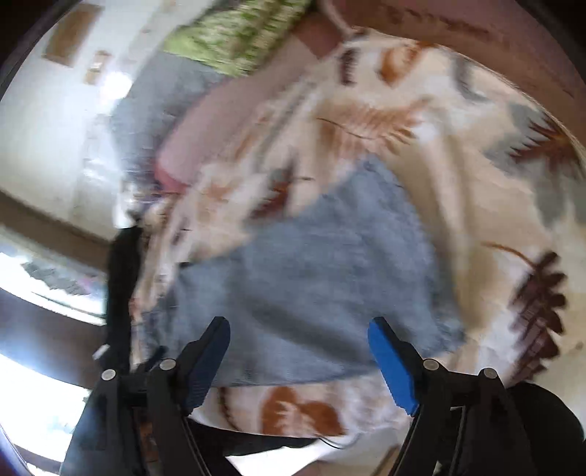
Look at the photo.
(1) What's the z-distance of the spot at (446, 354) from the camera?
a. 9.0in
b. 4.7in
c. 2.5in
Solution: b
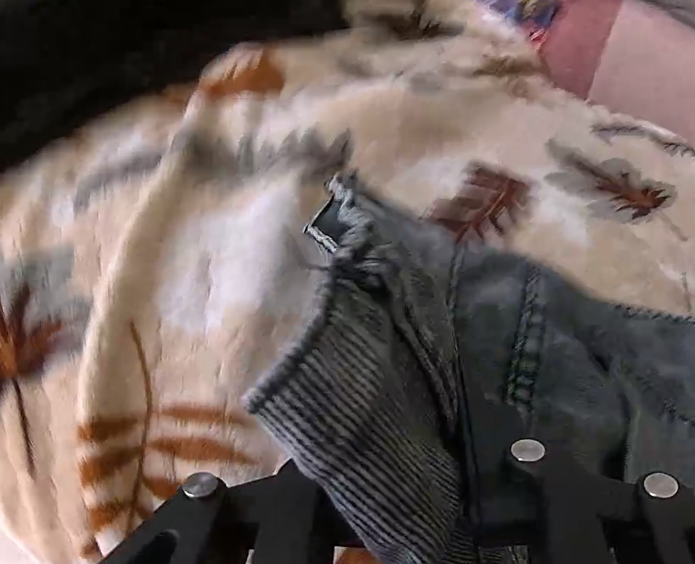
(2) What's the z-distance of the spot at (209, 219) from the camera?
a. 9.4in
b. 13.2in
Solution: a
